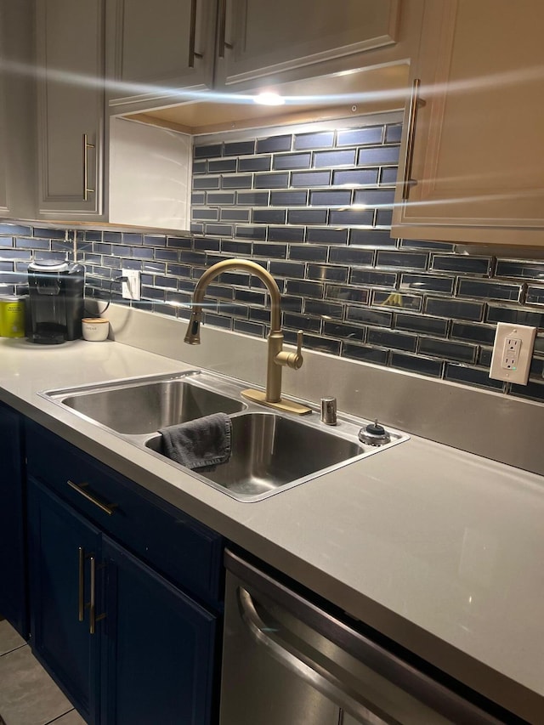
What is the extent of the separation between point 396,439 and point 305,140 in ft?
2.87

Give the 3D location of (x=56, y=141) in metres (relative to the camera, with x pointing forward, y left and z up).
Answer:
(2.02, 0.77, 0.79)

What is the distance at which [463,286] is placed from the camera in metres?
1.31

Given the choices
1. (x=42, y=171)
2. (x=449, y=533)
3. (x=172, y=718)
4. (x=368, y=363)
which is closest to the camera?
(x=449, y=533)

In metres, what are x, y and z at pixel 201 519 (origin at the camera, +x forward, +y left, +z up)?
(1.01, 0.13, -0.28)

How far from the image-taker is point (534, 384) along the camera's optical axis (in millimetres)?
1207

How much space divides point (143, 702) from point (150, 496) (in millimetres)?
474

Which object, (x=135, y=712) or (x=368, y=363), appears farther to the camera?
(x=368, y=363)

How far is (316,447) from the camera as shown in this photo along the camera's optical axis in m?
1.44

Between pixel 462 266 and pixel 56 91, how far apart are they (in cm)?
157

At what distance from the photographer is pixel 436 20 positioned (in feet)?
3.28

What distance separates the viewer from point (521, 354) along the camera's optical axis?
121cm

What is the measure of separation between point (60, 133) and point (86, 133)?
0.64 ft

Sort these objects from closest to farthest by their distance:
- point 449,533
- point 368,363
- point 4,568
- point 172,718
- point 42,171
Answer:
point 449,533 < point 172,718 < point 368,363 < point 4,568 < point 42,171

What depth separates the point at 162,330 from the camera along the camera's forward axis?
2102 mm

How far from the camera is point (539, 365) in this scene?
120 centimetres

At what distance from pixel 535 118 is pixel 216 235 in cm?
120

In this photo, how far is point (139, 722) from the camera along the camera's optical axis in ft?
4.07

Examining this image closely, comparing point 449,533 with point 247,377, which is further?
point 247,377

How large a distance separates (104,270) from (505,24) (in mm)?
1882

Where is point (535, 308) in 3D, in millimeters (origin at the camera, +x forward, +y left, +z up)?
(1198, -560, 115)

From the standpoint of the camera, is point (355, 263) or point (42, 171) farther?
point (42, 171)

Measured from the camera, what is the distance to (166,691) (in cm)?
114
